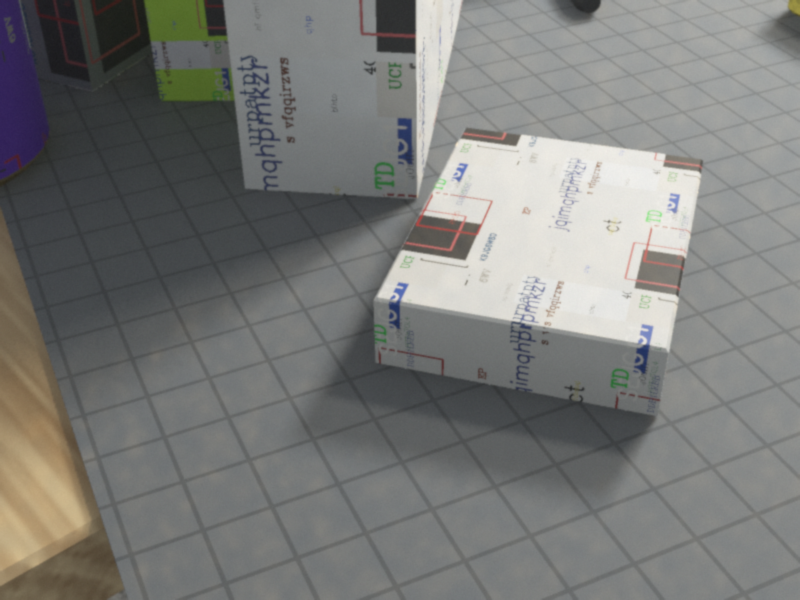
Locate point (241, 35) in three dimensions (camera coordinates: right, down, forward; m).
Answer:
(-0.047, -0.079, 0.335)

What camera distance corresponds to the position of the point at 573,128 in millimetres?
399

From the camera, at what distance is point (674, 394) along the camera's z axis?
28.8 centimetres

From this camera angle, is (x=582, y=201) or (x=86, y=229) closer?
(x=582, y=201)

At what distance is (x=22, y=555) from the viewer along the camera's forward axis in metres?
0.253

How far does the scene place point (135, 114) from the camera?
412 millimetres

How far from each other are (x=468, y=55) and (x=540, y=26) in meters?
0.041

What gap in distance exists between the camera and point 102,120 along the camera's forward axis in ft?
1.340

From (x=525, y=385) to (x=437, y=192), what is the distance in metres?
0.068

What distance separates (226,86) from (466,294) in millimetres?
170

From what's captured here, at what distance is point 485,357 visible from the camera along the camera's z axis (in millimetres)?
286

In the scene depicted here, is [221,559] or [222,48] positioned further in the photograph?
[222,48]

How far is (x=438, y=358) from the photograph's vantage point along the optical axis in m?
0.291

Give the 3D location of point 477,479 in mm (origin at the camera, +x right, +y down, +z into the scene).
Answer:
(18, 42, 266)

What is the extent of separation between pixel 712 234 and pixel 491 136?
7.4 cm

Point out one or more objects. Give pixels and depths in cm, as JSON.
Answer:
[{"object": "box", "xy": [544, 270], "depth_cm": 29.4}]

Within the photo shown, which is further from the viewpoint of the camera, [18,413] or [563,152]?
[563,152]

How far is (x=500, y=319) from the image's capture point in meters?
0.278
